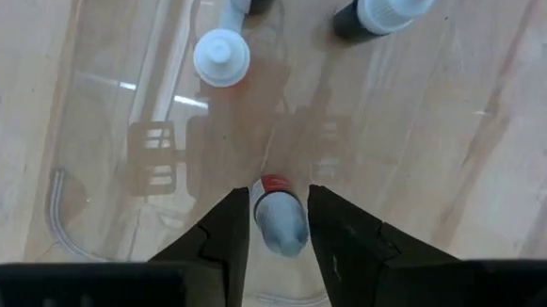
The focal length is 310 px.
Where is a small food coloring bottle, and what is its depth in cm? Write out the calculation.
Location: (280, 221)
Edges: (258, 226), (301, 204)
Size in the image = sqrt((301 - 258)^2 + (226 - 204)^2) = 48 px
Physical size: about 1.5 cm
Depth = focal length * physical size / size in the image = 310 * 1.5 / 48 = 9.7 cm
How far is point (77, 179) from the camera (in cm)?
12.6
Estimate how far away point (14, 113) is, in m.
0.12
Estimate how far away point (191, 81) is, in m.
0.12
